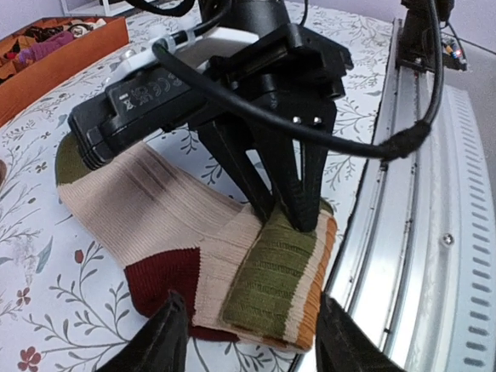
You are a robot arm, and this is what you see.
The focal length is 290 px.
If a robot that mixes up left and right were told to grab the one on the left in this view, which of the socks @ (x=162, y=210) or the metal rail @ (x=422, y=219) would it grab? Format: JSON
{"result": "the metal rail"}
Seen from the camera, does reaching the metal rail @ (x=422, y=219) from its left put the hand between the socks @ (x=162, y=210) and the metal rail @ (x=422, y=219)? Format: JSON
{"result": "yes"}
